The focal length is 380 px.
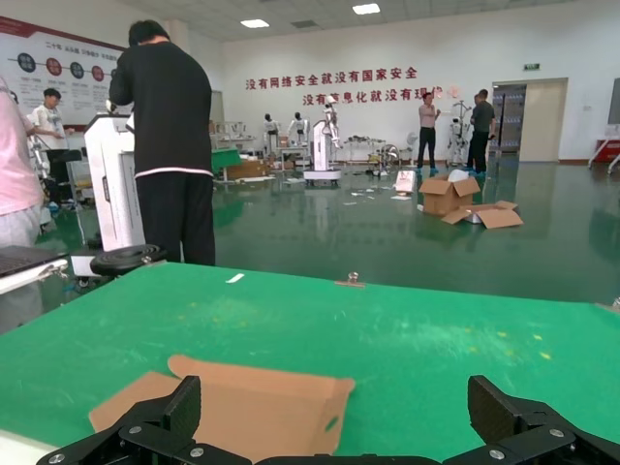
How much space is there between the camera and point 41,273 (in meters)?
1.15

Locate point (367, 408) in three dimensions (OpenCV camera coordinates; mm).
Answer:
(77, 241, 522)

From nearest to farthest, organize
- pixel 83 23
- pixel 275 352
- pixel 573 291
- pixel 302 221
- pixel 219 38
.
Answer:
pixel 275 352, pixel 573 291, pixel 302 221, pixel 83 23, pixel 219 38

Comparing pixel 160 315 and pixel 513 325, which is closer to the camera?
pixel 513 325

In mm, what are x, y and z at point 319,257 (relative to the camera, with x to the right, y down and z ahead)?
(57, 181, 2991)

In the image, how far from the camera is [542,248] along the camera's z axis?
2882mm

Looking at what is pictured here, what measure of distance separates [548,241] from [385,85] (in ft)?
15.28

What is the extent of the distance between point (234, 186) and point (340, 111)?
243.1cm

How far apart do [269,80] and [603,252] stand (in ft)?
20.55

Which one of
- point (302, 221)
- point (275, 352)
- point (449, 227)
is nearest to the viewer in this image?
point (275, 352)

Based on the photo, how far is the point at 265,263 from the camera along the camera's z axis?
293.7cm

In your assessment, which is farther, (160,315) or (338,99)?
(338,99)

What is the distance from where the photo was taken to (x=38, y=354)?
2.214ft

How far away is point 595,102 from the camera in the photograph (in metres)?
5.79

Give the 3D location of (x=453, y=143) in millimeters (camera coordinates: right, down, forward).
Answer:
(2480, -1578, 6610)

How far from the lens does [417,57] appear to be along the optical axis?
6561mm

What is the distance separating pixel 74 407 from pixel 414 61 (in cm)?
718.1

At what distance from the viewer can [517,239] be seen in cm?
307.6

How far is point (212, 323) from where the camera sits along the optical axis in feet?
2.50

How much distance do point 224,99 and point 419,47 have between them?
3.84m

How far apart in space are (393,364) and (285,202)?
4387 mm

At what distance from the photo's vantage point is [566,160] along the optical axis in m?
6.06

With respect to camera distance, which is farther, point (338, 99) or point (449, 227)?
point (338, 99)
